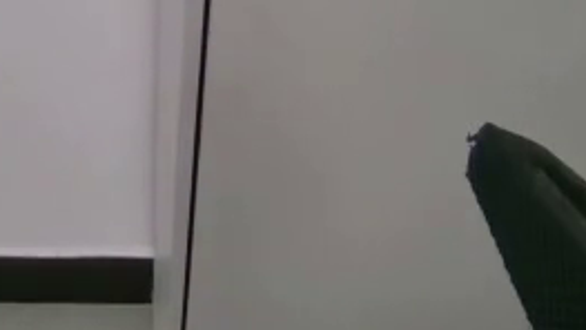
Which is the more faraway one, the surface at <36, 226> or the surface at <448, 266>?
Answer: The surface at <36, 226>
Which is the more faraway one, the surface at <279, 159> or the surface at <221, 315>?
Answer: The surface at <221, 315>
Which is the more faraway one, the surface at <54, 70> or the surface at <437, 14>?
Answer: The surface at <54, 70>
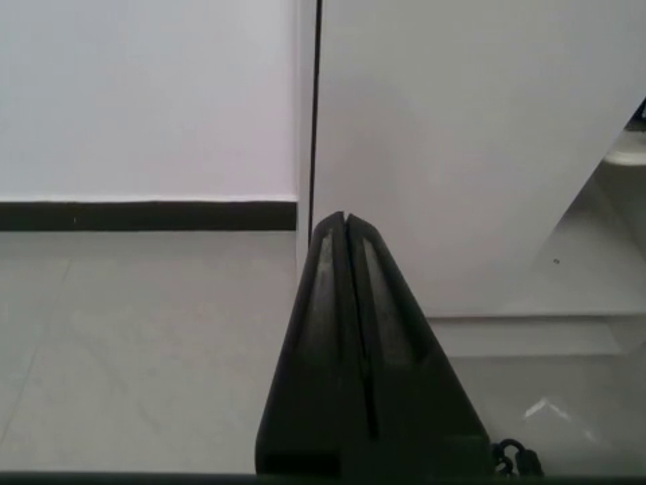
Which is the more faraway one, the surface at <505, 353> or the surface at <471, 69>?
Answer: The surface at <505, 353>
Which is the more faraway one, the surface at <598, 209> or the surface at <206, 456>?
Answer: The surface at <598, 209>
